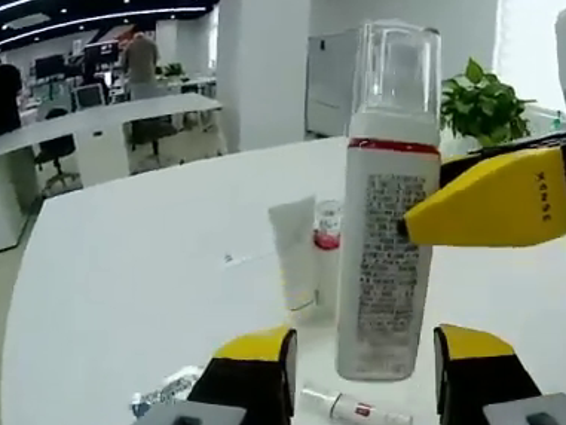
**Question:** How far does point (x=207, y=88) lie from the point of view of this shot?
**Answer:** 466.8 cm

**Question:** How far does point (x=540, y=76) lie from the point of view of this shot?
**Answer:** 148.7 cm

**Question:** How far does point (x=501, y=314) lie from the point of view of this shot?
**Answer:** 37.6 cm

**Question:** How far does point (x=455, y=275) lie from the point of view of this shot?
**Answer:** 47.2 cm

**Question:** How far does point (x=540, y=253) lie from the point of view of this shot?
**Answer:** 48.4 cm

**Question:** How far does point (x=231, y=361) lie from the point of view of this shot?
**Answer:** 8.8 cm

